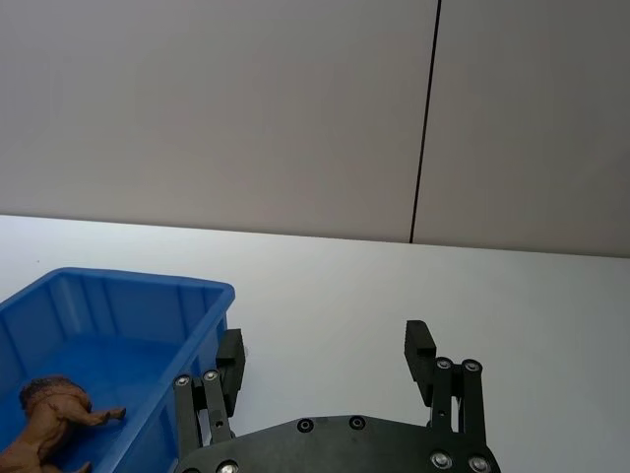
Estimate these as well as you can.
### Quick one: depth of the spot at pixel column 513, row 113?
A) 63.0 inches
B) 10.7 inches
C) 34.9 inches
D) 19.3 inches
D

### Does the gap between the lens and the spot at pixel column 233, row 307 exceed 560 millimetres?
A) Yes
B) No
B

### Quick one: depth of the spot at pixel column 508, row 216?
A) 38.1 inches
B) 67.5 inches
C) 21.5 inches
C

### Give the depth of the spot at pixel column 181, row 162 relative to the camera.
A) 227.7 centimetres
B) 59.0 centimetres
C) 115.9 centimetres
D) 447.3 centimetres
B

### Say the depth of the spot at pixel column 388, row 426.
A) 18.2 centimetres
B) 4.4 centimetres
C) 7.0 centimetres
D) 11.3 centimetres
D

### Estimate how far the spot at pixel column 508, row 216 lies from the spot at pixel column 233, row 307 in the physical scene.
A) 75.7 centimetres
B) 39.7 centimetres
B

